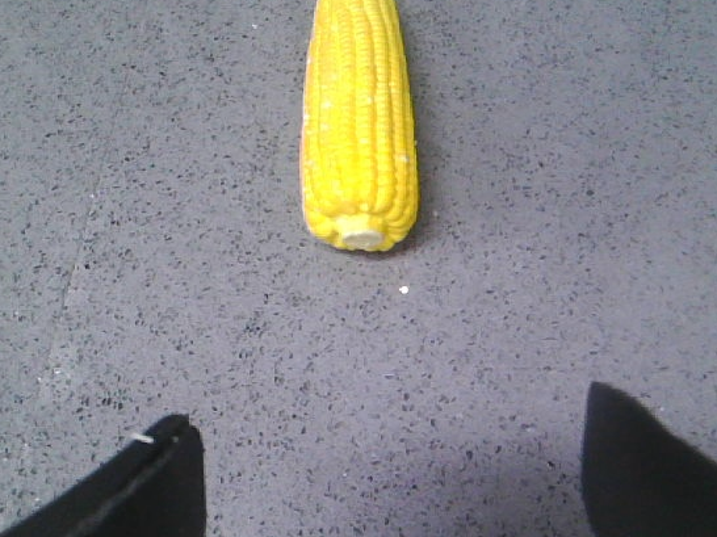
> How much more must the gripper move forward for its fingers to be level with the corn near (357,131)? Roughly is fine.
The approach depth from the fingertips to the corn near (357,131) is about 0.18 meters.
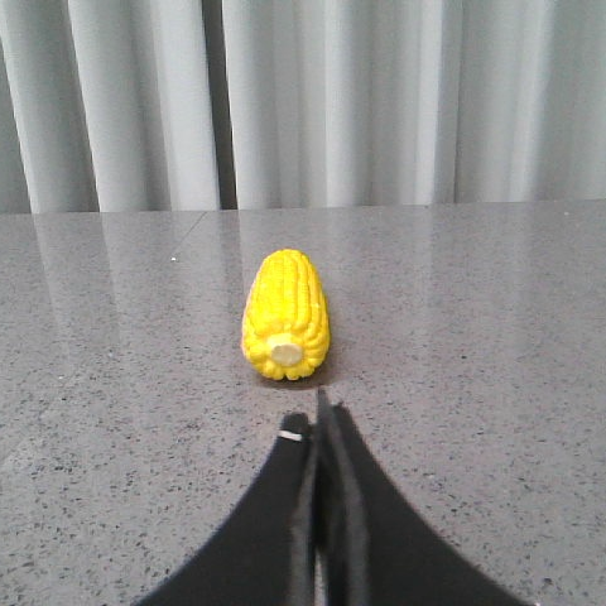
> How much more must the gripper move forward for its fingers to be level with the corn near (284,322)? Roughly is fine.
The approach depth from the fingertips to the corn near (284,322) is about 0.22 meters.
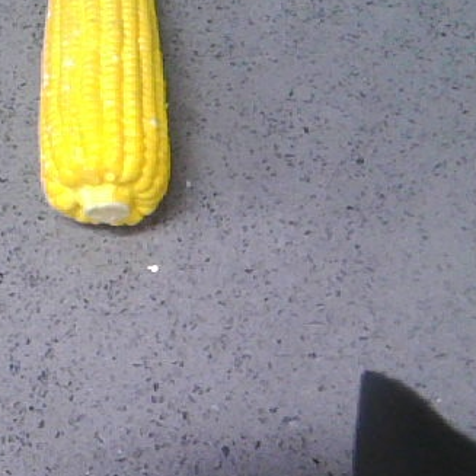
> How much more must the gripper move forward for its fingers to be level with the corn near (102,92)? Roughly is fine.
The approach depth from the fingertips to the corn near (102,92) is about 0.18 meters.
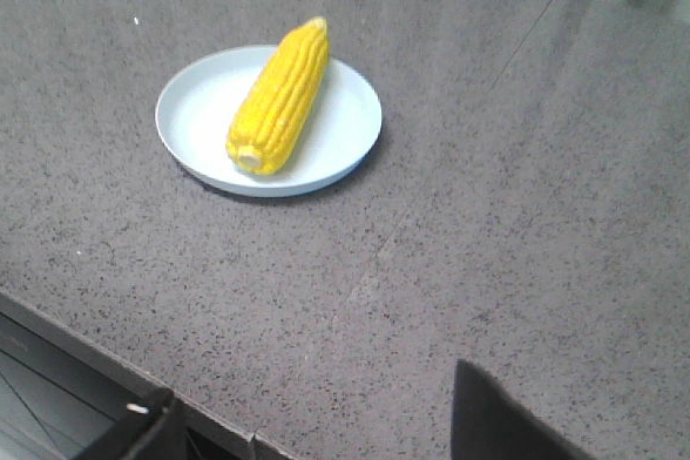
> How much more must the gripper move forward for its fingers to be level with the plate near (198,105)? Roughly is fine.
The approach depth from the fingertips to the plate near (198,105) is about 0.42 meters.
